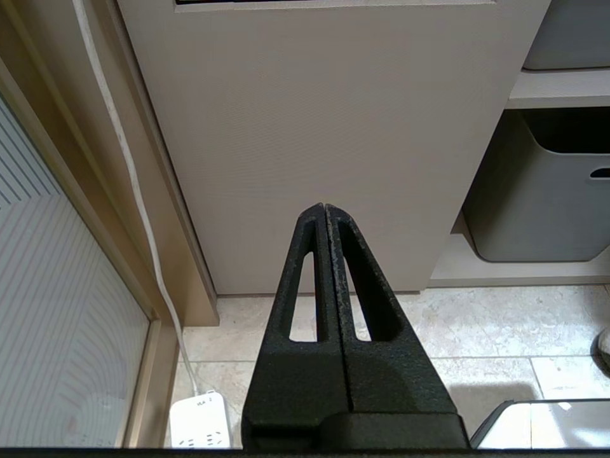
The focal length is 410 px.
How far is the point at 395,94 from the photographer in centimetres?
47.1

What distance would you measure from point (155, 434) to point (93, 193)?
0.41 metres

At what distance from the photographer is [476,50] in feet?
1.42

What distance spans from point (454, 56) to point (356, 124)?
12.7cm

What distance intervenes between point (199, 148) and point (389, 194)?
0.888 feet

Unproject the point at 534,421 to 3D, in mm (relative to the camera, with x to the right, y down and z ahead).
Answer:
(246, 208, 453)

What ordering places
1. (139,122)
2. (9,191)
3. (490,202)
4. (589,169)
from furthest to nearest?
(490,202)
(589,169)
(139,122)
(9,191)

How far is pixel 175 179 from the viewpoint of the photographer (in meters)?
0.57

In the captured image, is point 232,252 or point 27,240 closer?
point 27,240

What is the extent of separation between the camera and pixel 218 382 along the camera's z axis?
2.433 ft

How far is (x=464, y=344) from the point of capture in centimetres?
78.0

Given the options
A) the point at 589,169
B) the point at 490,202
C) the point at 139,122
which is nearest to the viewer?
the point at 139,122

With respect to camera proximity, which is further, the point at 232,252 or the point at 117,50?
the point at 232,252

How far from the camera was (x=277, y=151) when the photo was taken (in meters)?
0.53

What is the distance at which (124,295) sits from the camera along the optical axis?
0.59 metres

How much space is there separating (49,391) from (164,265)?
0.27m

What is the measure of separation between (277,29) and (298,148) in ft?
0.51

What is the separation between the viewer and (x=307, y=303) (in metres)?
0.85

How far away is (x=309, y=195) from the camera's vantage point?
603 mm

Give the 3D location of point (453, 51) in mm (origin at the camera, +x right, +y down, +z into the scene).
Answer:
(151, -182, 434)

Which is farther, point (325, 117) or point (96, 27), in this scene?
point (325, 117)

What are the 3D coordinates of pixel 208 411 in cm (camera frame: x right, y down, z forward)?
(-16.4, 30.4, 68.3)

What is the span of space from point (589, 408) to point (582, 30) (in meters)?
0.42
